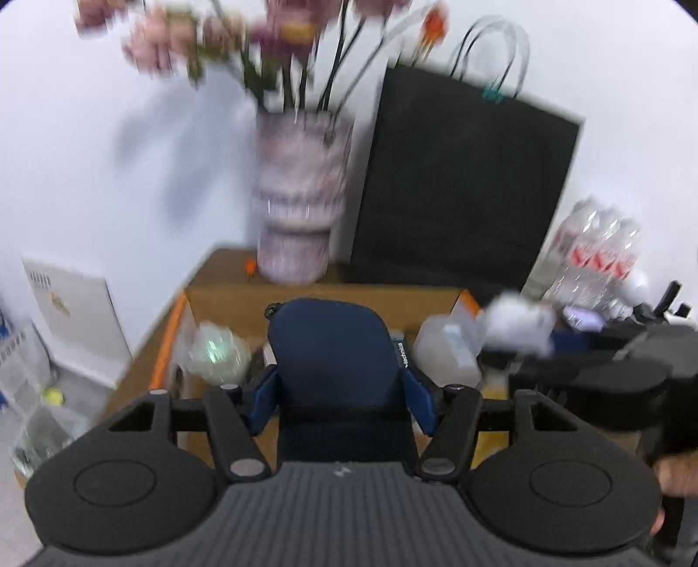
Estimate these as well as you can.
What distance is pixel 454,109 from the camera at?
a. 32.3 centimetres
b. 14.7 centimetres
a
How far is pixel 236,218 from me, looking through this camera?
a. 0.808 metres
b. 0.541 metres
b
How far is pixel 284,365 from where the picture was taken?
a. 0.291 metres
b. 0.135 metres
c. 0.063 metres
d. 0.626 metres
b
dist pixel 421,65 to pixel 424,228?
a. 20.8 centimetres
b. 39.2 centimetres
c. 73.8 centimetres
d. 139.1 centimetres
a
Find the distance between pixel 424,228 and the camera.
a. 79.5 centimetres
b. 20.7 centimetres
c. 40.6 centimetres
c
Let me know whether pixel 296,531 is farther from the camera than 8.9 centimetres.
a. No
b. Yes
a
